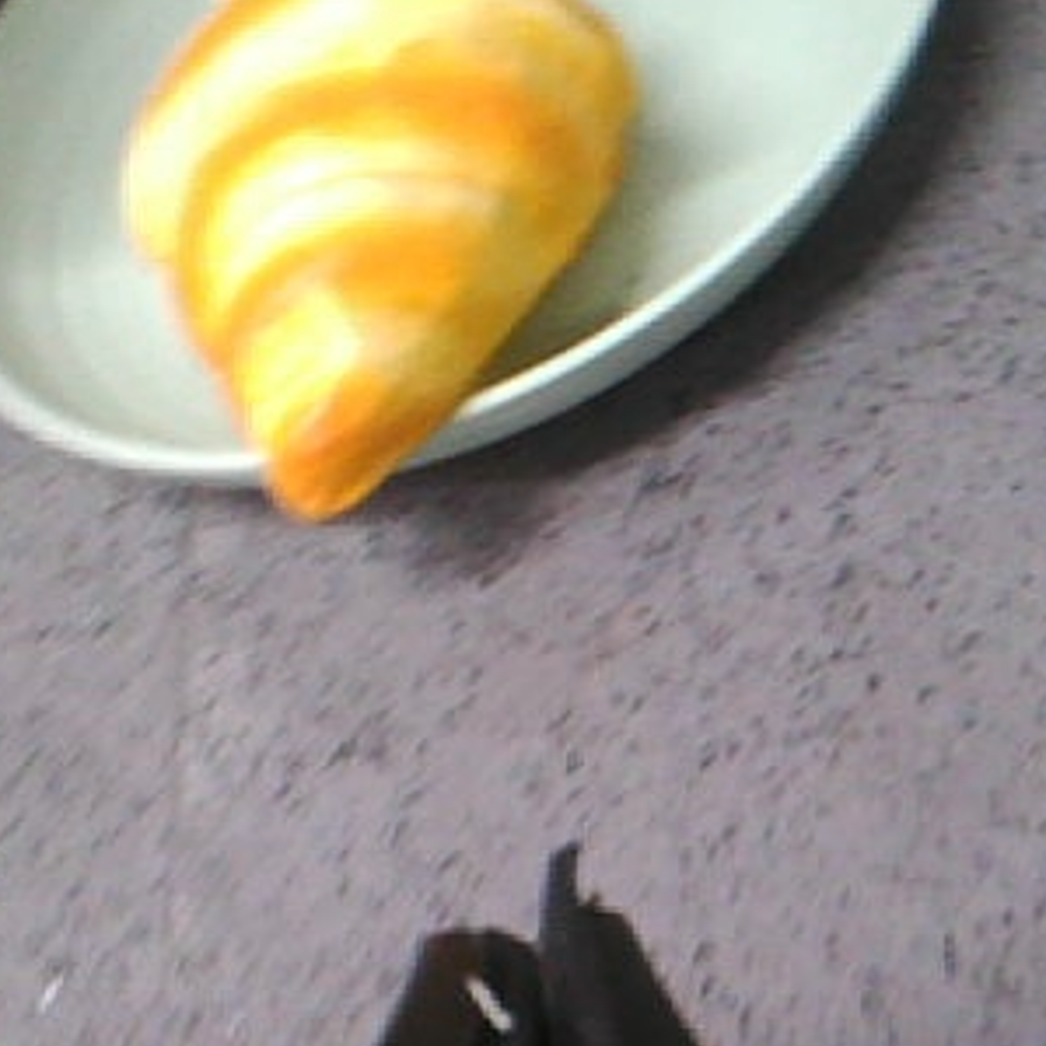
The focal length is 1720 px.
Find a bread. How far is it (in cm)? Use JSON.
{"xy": [383, 138], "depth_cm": 24.5}
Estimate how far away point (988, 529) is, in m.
0.242
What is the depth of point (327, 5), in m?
0.253
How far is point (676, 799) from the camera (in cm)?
23.8
